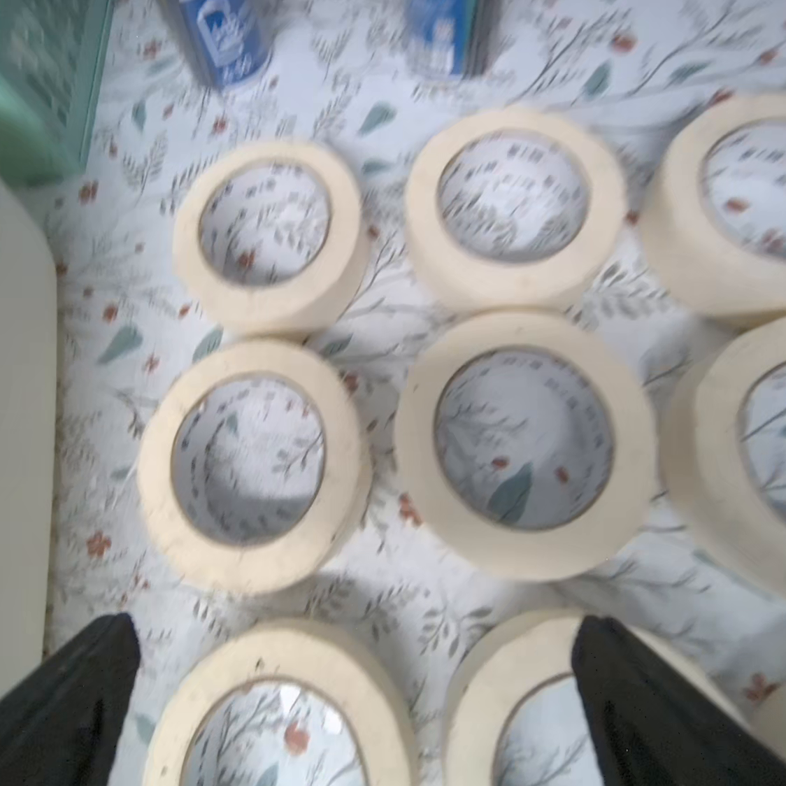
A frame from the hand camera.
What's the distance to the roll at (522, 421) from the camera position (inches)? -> Approximately 10.1 inches
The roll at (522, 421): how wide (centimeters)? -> Approximately 11.6 centimeters
